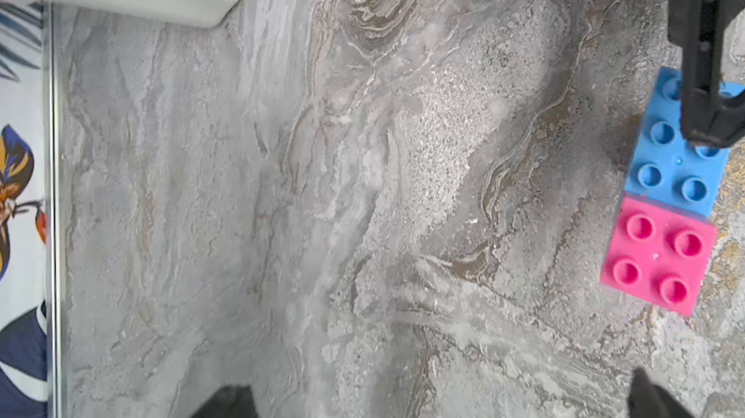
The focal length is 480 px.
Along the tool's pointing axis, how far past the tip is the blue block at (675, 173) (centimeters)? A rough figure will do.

9 cm

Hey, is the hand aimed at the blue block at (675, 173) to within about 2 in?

nope

